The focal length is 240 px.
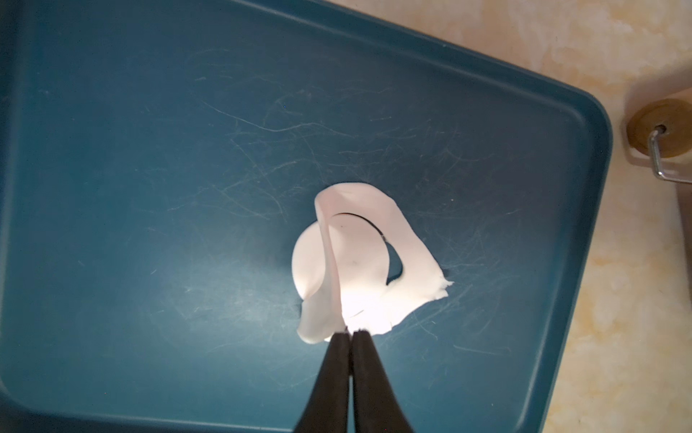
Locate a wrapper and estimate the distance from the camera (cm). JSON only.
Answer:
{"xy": [309, 262], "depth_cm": 15.3}

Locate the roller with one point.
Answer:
(648, 143)

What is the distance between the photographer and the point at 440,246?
6.67 inches

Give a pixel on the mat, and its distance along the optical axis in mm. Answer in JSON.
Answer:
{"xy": [150, 188], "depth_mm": 142}

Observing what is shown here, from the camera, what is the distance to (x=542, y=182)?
179 millimetres

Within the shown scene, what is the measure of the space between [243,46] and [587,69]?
9.78 inches

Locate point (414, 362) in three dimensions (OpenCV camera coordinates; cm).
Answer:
(4.8, 10.0, 17.4)

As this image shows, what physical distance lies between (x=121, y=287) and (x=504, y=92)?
27.6cm

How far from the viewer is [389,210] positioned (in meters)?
0.160

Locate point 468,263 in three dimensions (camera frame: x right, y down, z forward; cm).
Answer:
(8.6, 3.4, 17.3)

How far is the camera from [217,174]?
147mm

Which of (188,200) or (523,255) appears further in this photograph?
(523,255)

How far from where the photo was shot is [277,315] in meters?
0.157

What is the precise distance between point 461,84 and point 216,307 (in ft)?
0.696

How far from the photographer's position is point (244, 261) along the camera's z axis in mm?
152

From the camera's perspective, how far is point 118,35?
137mm

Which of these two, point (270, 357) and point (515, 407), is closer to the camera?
point (270, 357)

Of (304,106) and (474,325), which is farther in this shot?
(474,325)

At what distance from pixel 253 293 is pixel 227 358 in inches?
1.70

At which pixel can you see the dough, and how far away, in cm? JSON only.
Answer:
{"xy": [419, 270], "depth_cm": 16.5}

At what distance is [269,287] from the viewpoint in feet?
0.508
